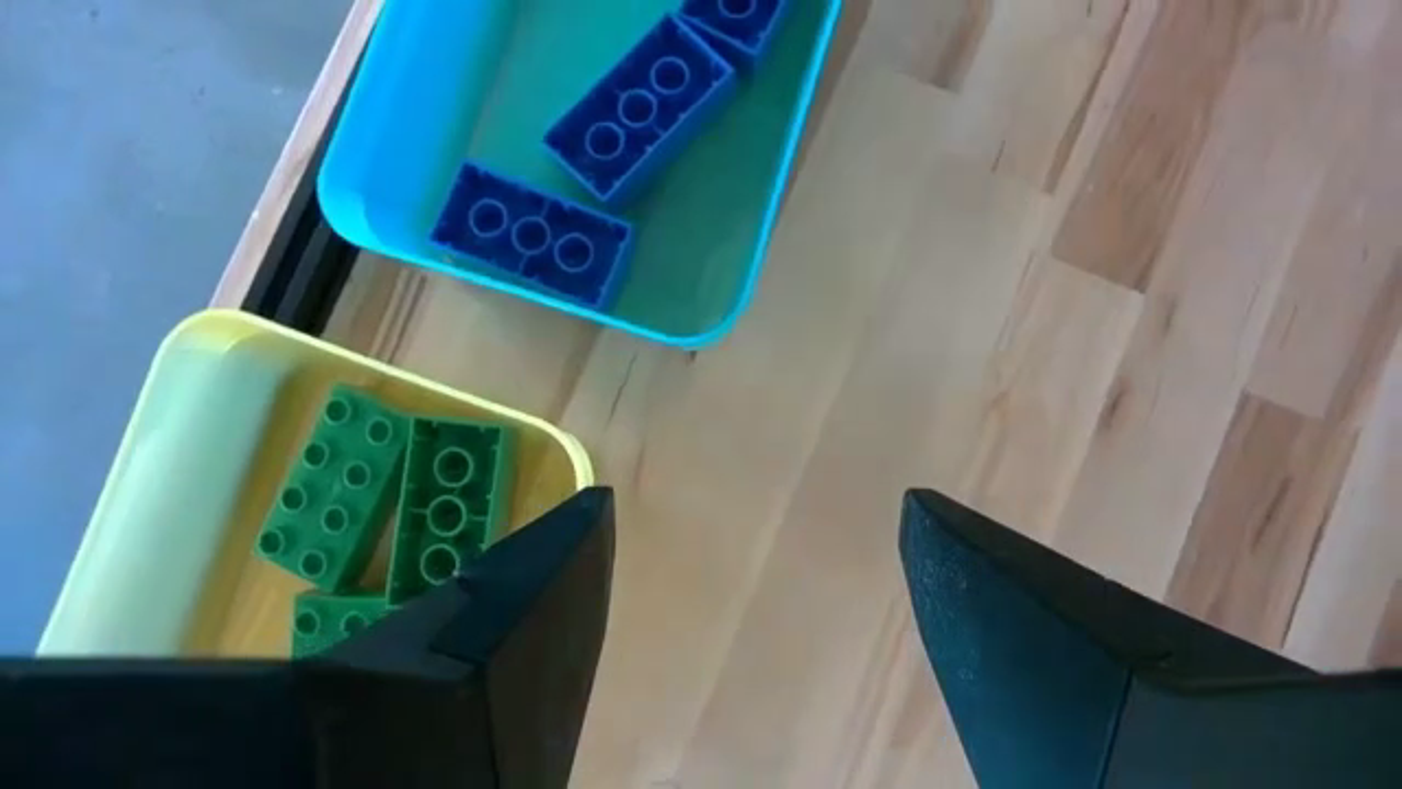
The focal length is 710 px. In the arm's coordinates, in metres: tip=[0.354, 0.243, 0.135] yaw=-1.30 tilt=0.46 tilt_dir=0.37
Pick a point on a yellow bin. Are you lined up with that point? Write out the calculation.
Yellow bin: at (178, 476)
Spot straight below the gripper: (755, 499)
Offset right in the picture ≈ -0.175 m
Offset up in the picture ≈ 0.007 m
Picture right, in the arm's axes = (cos(yaw), sin(yaw)) = (cos(-1.30), sin(-1.30)) = (0.267, -0.964)
Picture up, in the arm's axes = (-sin(yaw), cos(yaw)) = (0.964, 0.267)
Move = offset right × picture right + offset up × picture up = -0.175 × (0.267, -0.964) + 0.007 × (0.964, 0.267) = (-0.040, 0.171) m
Goal = tip + move = (0.354, 0.243) + (-0.040, 0.171) = (0.314, 0.414) m
Length of the move = √((-0.040)² + 0.171²) = 0.176 m
Lined up (within 0.02 m)? 0.176 ≥ 0.02, so no
